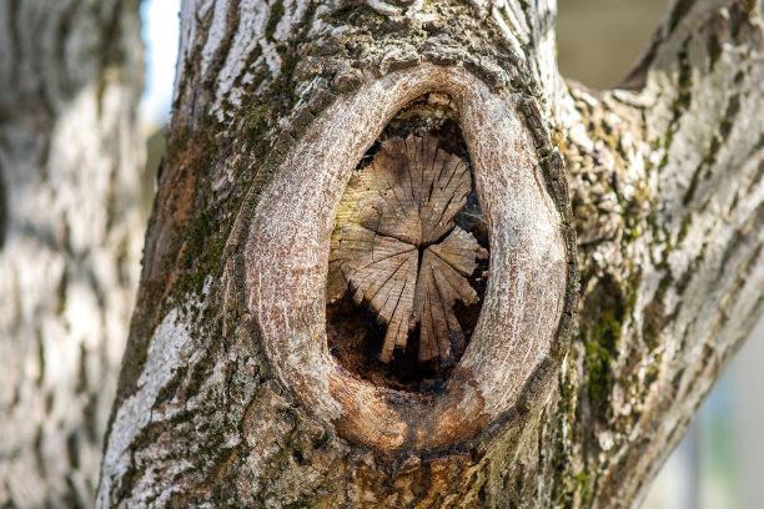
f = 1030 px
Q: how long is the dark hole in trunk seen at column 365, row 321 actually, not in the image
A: About 18.0 cm, I think.
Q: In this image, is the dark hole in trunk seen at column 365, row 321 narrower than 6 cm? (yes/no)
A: no
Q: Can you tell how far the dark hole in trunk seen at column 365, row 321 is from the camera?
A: Depth: 63.2 cm.
